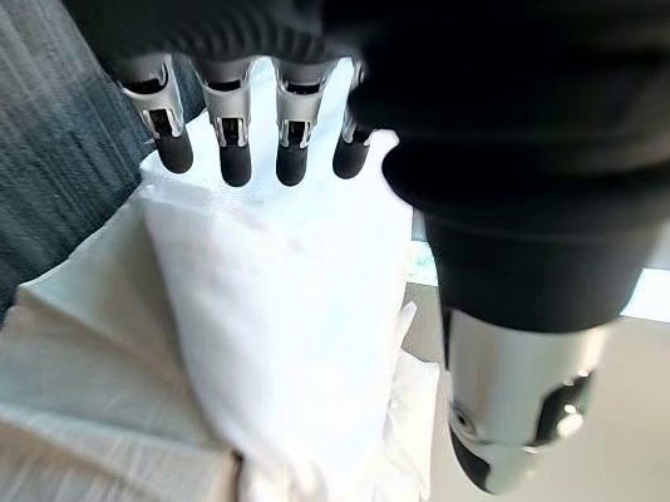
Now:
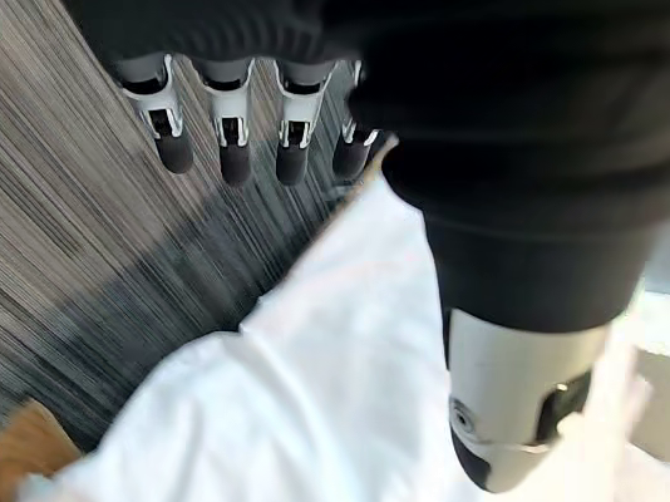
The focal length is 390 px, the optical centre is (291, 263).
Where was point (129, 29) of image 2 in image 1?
on the gripper
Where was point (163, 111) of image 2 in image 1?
on the gripper
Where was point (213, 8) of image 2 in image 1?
on the gripper
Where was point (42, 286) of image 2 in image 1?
out of view
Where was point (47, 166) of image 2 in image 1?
out of view
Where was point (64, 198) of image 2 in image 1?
out of view
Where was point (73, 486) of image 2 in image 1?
out of view
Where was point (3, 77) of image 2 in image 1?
out of view
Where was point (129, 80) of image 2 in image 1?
on the gripper
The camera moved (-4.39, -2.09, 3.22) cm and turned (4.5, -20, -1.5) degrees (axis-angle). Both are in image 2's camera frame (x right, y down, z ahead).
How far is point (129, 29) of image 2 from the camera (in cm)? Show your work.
Match in image 1: it moves with the camera, so can't triangulate
Depth by eye ≈ 7.2 cm
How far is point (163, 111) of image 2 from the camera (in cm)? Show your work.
Match in image 1: it moves with the camera, so can't triangulate
Depth by eye ≈ 13.5 cm
